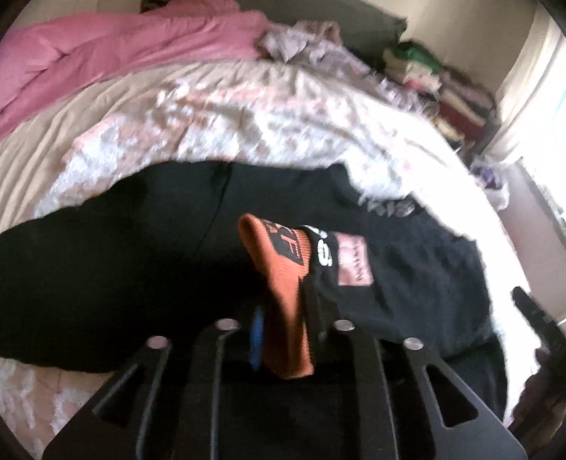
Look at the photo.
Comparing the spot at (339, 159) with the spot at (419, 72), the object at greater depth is the spot at (419, 72).
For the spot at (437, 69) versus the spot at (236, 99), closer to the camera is the spot at (236, 99).
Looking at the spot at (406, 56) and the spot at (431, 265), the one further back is the spot at (406, 56).
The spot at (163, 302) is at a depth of 12.1 cm.
